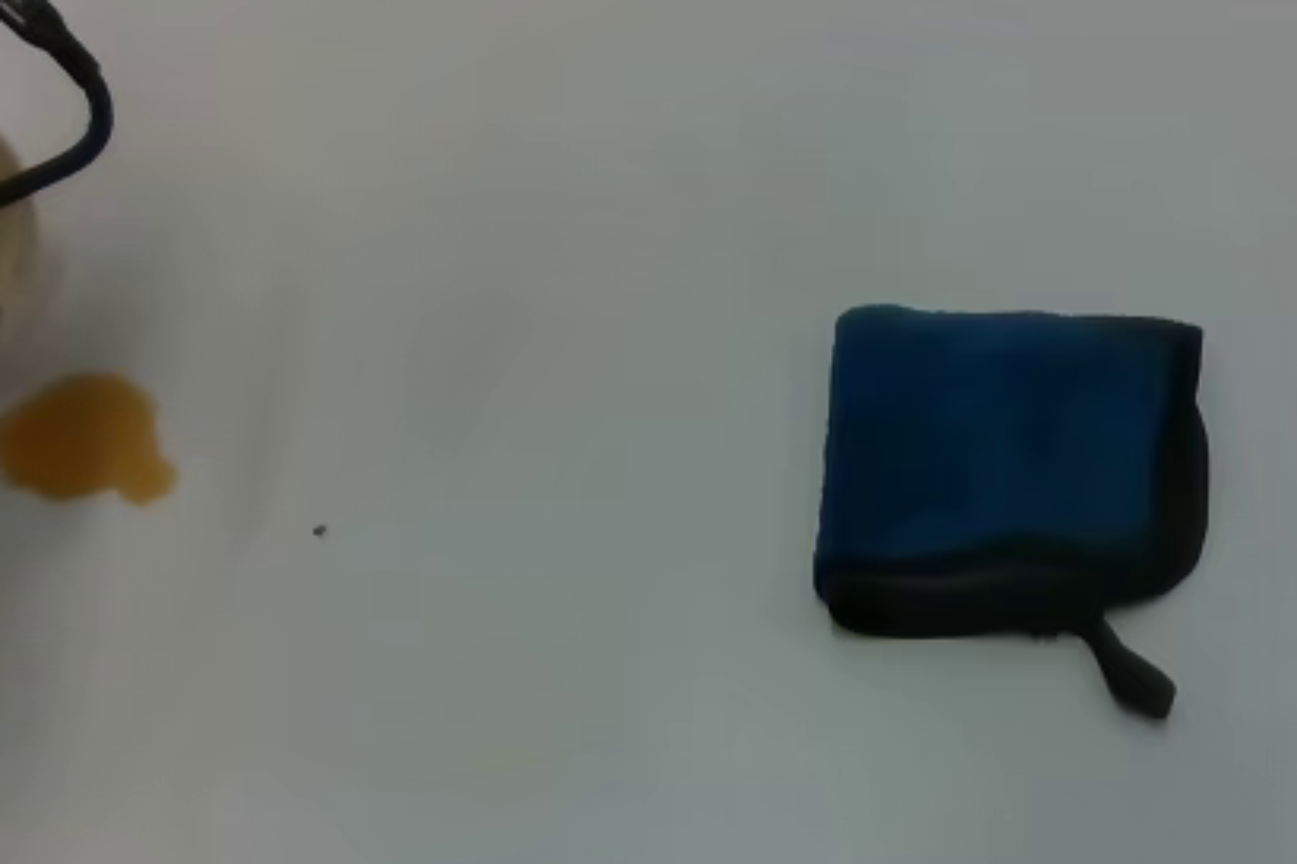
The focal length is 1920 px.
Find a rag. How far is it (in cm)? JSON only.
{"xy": [1001, 466], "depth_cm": 56.7}
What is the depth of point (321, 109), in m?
0.69
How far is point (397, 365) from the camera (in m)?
0.62
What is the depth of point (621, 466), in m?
0.60
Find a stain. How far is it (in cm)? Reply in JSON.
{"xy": [83, 438], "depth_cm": 61.6}
